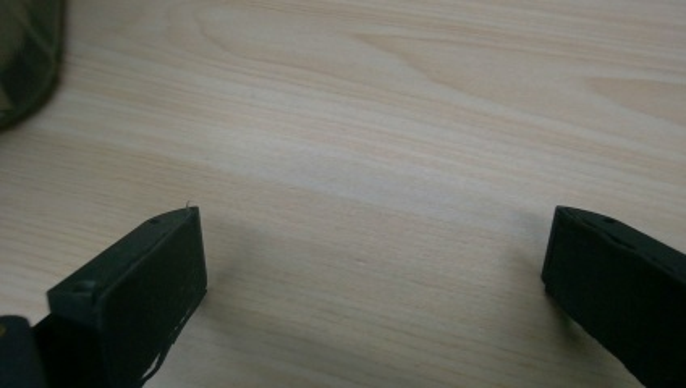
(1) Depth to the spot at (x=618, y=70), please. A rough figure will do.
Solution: 13 cm.
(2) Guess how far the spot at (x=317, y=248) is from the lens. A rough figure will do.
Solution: 10 cm.
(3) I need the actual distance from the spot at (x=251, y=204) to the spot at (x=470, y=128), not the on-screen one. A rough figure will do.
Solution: 8 cm.
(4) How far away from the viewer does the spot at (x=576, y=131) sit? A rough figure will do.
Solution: 12 cm.
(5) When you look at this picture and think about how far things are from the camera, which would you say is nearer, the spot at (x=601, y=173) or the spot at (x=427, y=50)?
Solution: The spot at (x=601, y=173).
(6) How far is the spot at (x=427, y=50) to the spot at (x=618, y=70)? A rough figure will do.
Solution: 7 cm.
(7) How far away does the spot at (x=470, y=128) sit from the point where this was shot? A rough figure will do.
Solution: 12 cm.
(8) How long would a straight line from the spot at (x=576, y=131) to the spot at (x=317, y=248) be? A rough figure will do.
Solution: 9 cm.
